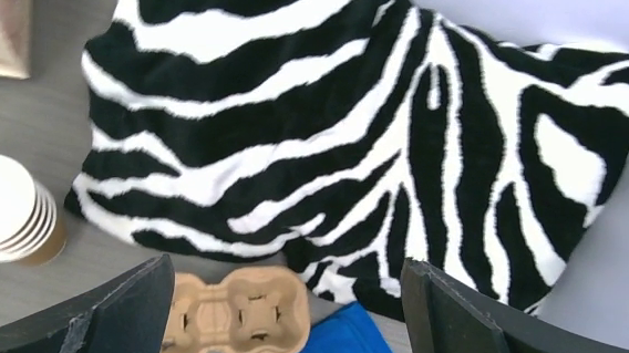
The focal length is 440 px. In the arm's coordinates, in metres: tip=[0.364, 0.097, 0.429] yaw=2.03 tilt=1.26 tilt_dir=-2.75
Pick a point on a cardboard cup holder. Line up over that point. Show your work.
Cardboard cup holder: pixel (251, 317)
Where the gripper would land: (225, 349)
Error right in the image ≈ 0.032 m
Error up in the image ≈ 0.041 m
Image right, in the arm's axes = (cos(yaw), sin(yaw)) = (cos(2.03), sin(2.03)) = (-0.443, 0.896)
Image up, in the arm's axes = (-sin(yaw), cos(yaw)) = (-0.896, -0.443)
Move = error right × image right + error up × image up = 0.032 × (-0.443, 0.896) + 0.041 × (-0.896, -0.443) = (-0.051, 0.011) m
Target = tip + move = (0.364, 0.097) + (-0.051, 0.011) = (0.313, 0.108) m
Length of the move = √((-0.051)² + 0.011²) = 0.052 m
Lined up already (within 0.02 m)? 0.052 ≥ 0.02, so no
